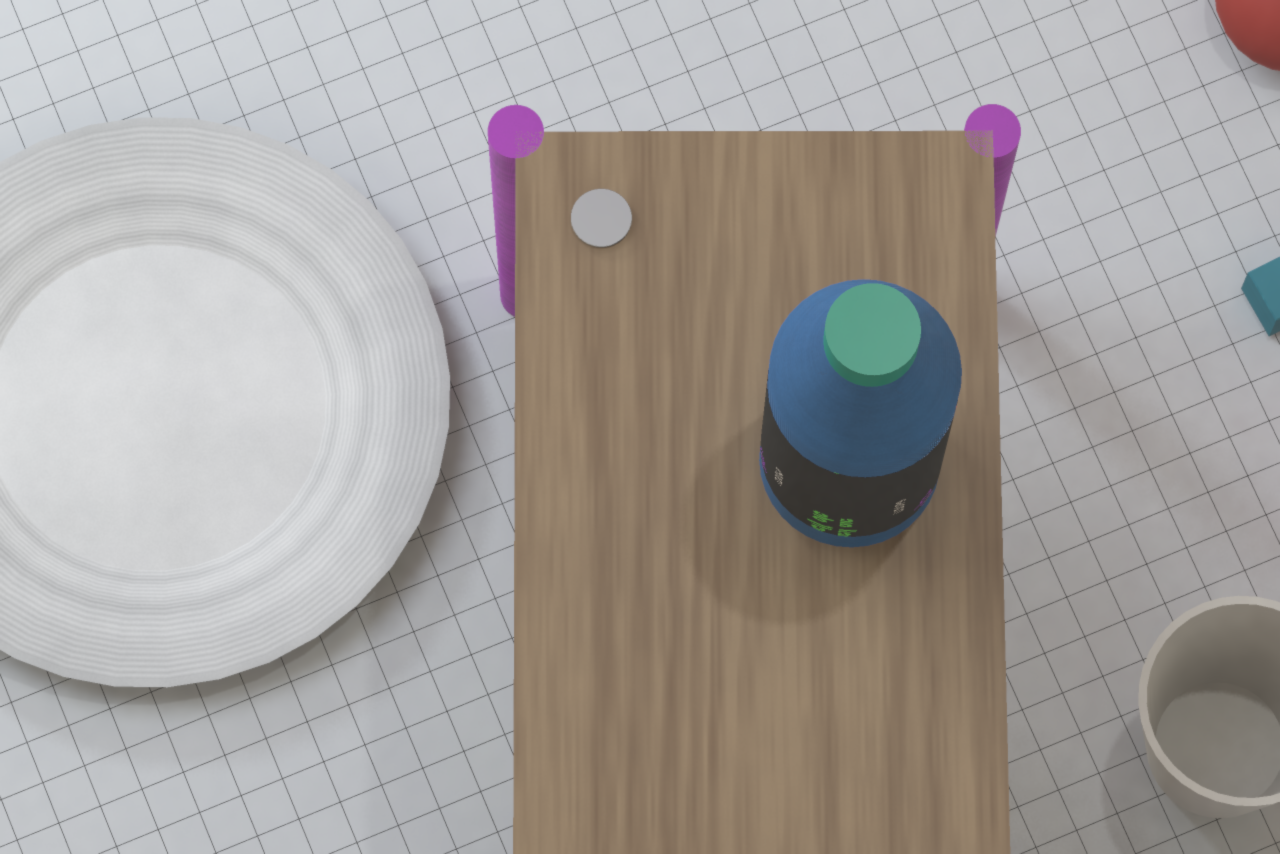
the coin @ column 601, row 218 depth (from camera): 1.7 m
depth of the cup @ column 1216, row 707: 1.8 m
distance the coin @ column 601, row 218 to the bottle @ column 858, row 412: 0.2 m
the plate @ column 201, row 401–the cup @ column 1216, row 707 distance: 0.4 m
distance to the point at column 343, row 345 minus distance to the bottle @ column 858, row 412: 0.3 m
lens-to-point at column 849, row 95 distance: 1.9 m
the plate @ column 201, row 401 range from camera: 1.9 m
